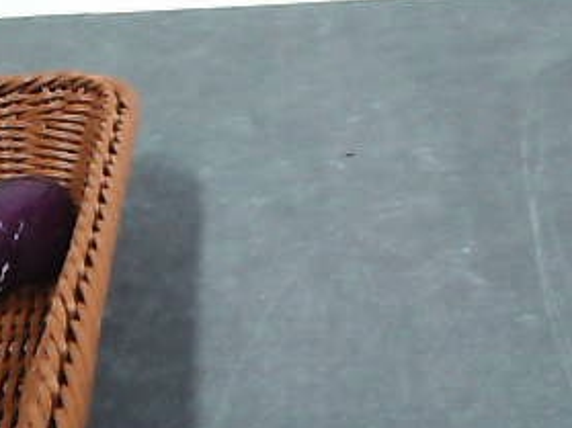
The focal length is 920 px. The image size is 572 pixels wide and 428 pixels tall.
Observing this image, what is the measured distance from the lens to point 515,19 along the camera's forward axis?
0.673 meters

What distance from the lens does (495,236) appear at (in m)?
0.411

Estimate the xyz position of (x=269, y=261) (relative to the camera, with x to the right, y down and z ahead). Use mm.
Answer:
(-7, 20, 400)

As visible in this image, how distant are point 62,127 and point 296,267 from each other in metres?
0.125

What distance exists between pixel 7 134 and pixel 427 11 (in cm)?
37.3

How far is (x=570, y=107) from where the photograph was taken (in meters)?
0.531

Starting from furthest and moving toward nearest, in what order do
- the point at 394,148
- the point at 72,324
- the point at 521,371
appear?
the point at 394,148, the point at 521,371, the point at 72,324

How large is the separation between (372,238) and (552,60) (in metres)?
0.252

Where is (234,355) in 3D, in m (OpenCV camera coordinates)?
(-0.019, 0.053, 0.340)

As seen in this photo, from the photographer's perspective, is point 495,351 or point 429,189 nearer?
point 495,351

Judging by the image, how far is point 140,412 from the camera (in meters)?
0.313

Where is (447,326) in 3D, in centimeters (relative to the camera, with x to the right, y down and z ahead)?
(6.2, 4.3, 35.3)

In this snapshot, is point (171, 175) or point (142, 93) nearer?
point (171, 175)

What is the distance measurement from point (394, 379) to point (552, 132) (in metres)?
0.232

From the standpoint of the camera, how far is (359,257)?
1.315ft

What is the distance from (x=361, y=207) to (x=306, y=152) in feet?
0.219

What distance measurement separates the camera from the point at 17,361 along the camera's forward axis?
33.4 centimetres

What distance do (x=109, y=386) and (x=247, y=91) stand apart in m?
0.285

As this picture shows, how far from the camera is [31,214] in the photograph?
0.361m

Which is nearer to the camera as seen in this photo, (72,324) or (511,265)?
(72,324)

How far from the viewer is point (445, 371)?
32.8cm

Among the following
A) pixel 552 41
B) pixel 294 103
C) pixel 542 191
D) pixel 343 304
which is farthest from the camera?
pixel 552 41

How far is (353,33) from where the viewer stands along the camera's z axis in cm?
65.9
